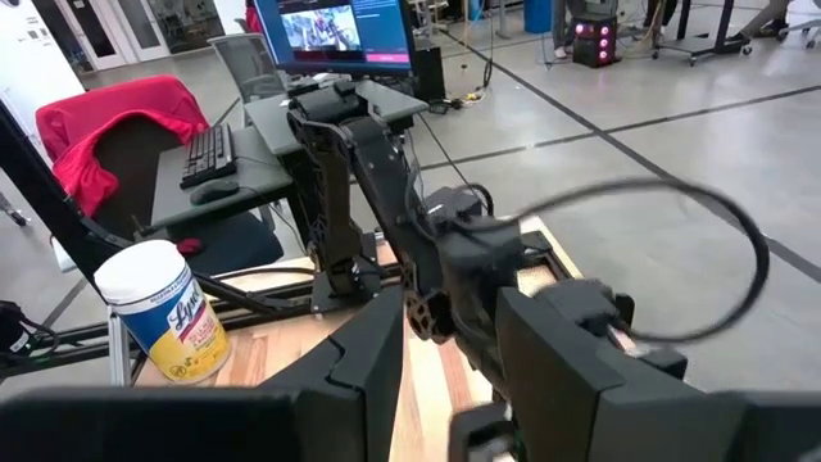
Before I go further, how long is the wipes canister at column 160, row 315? approximately 22.6 cm
